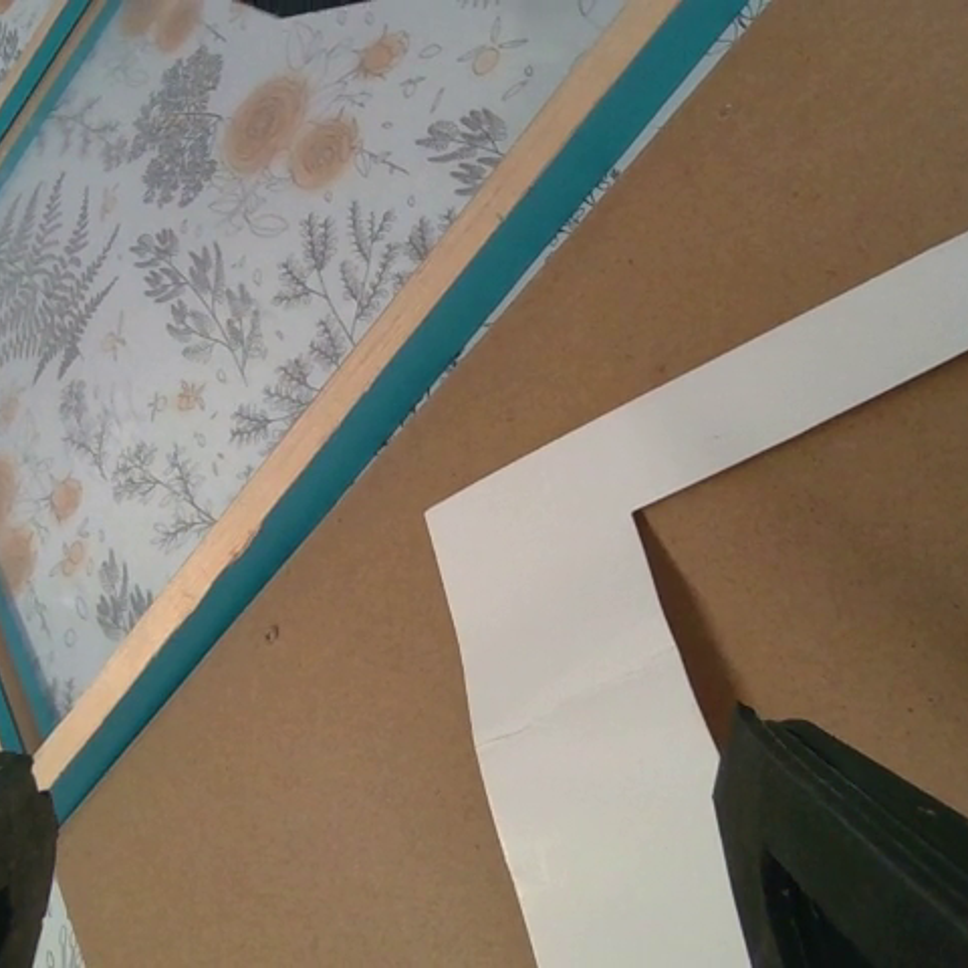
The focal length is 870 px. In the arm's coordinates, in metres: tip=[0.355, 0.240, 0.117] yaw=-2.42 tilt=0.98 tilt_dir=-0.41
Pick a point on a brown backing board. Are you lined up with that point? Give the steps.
Brown backing board: pixel (946, 569)
Where the gripper would land if lowered straight down: (657, 827)
Gap right in the image: about 0.058 m
Gap up in the image: about 0.042 m
Image right, in the arm's axes = (cos(yaw), sin(yaw)) = (cos(-2.42), sin(-2.42)) = (-0.751, -0.661)
Image up, in the arm's axes = (-sin(yaw), cos(yaw)) = (0.661, -0.751)
Move = gap right * image right + gap up * image up = 0.058 * (-0.751, -0.661) + 0.042 * (0.661, -0.751) = (-0.016, -0.070) m
New position = tip + move = (0.355, 0.240) + (-0.016, -0.070) = (0.339, 0.170) m
Distance to move = sqrt((-0.016)^2 + (-0.070)^2) = 0.072 m
Lined up (within 0.02 m)? 0.072 >= 0.02, so no
